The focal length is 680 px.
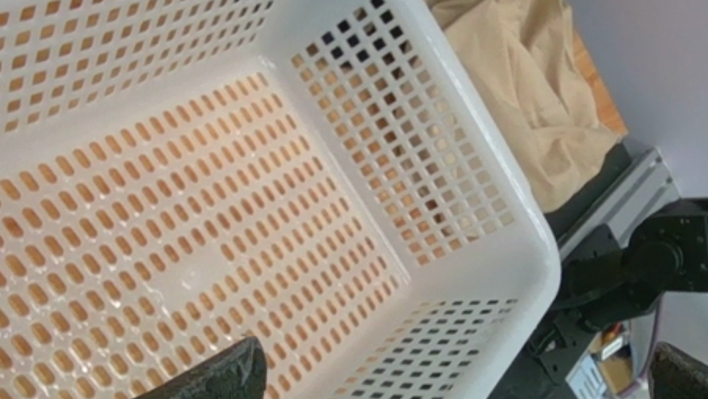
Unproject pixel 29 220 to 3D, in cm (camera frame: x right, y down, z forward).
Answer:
(-15.1, 1.1, 34.6)

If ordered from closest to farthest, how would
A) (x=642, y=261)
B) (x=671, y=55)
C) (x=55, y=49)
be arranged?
(x=55, y=49) < (x=642, y=261) < (x=671, y=55)

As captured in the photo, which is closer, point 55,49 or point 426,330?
point 55,49

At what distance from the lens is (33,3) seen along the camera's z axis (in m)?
0.285

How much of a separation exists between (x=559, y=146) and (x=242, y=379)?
544 millimetres

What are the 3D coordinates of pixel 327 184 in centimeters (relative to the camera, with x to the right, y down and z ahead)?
(-1.6, -0.9, 46.4)

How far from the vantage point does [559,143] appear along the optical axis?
62.8 cm

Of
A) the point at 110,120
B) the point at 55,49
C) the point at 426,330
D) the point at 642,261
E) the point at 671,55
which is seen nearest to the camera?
the point at 55,49

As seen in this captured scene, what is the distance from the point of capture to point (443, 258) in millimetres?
464

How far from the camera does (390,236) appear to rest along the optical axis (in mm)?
476

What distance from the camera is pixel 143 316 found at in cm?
36.1

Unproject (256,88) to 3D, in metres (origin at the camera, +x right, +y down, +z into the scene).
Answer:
(-0.060, -0.069, 0.456)

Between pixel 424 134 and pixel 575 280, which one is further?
pixel 575 280

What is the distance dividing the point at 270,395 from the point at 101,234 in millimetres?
123

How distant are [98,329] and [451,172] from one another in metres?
0.226

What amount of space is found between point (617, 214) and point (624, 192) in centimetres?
3.7

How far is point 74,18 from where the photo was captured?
1.016 ft

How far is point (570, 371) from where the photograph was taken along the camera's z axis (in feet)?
1.841

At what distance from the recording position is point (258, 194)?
0.429 m

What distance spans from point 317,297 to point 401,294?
0.224 ft

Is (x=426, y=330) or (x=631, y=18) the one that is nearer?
(x=426, y=330)

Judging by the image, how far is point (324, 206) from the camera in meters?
0.456

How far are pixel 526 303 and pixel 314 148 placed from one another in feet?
0.576
